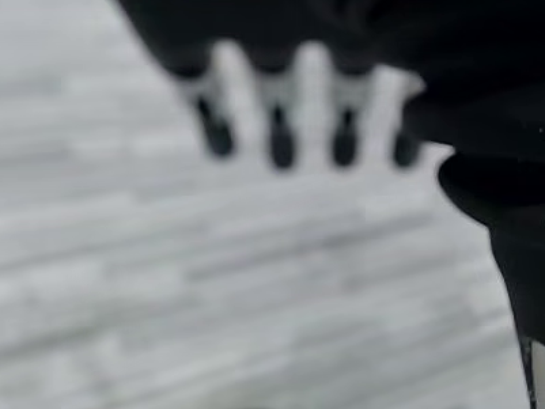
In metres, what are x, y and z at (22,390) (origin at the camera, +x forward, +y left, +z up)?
(0.517, 0.284, -0.216)

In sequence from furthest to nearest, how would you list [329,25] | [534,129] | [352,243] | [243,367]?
[352,243]
[243,367]
[329,25]
[534,129]

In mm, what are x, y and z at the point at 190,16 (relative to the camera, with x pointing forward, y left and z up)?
(147, 25, 59)

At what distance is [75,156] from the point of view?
613mm

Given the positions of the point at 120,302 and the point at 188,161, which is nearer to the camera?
the point at 120,302

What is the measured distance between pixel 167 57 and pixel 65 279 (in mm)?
469

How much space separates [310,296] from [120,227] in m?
0.27

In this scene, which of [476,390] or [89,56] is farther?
[89,56]

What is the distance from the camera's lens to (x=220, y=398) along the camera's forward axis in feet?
1.73

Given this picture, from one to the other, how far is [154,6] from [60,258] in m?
0.50

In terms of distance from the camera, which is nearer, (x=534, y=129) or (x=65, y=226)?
(x=534, y=129)

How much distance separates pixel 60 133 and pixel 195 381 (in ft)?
1.21

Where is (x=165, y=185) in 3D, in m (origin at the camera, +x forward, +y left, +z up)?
(0.612, 0.144, 0.024)

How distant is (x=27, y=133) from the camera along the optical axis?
0.62 metres

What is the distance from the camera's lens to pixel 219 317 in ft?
1.84

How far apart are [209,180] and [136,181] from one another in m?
0.10

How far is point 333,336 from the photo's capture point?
56.5cm

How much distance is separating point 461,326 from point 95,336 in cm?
49.4

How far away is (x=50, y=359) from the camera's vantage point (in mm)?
531

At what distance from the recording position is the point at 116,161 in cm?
61.6

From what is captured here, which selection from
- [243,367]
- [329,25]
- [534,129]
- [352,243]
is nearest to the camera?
[534,129]

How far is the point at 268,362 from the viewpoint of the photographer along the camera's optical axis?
0.55 metres

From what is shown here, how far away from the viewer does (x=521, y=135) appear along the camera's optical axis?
10.0 cm
